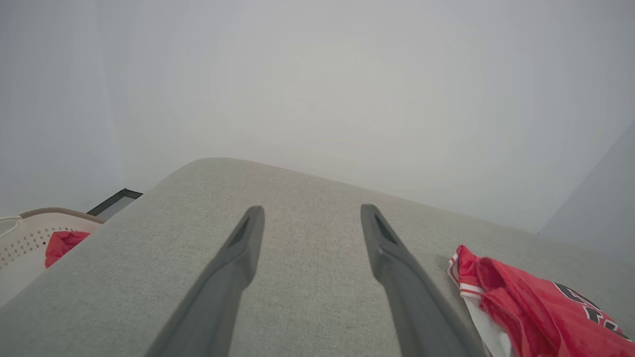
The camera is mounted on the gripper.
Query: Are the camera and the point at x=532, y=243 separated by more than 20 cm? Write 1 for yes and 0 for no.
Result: 1
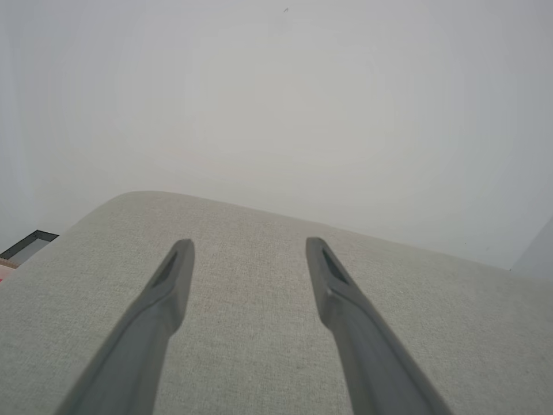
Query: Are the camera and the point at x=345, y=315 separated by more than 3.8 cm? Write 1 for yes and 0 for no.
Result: 1
